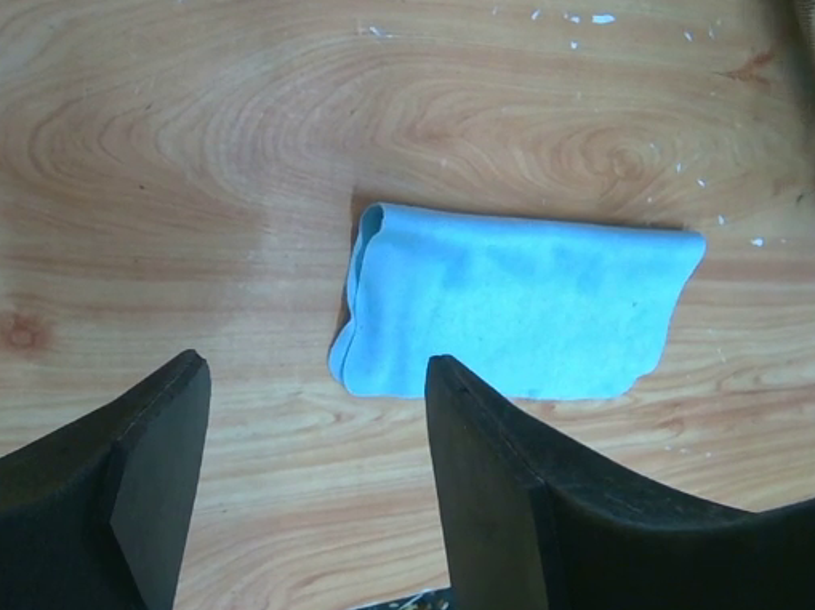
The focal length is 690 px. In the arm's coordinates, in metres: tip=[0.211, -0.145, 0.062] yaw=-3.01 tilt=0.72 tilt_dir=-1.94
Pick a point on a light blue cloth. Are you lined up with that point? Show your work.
Light blue cloth: pixel (537, 296)
Going straight down, the gripper lands at: (244, 296)
Gap right in the image ~ 0.103 m
Gap up in the image ~ -0.009 m
Image right, in the arm's axes = (cos(yaw), sin(yaw)) = (cos(-3.01), sin(-3.01)) = (-0.991, -0.131)
Image up, in the arm's axes = (-sin(yaw), cos(yaw)) = (0.131, -0.991)
Move = gap right * image right + gap up * image up = 0.103 * (-0.991, -0.131) + (-0.009) * (0.131, -0.991) = (-0.103, -0.005) m
Target = tip + move = (0.211, -0.145) + (-0.103, -0.005) = (0.108, -0.150) m
Length of the move = sqrt((-0.103)**2 + (-0.005)**2) = 0.103 m
Lined up (within 0.02 m)? 0.103 >= 0.02, so no
